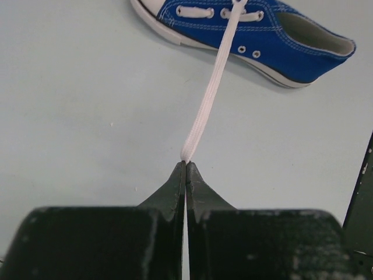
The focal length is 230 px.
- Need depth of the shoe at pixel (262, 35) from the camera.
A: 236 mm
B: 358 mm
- A
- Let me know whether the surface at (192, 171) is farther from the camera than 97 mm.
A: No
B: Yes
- B
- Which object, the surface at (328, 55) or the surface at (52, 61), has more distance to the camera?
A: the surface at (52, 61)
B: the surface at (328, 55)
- A
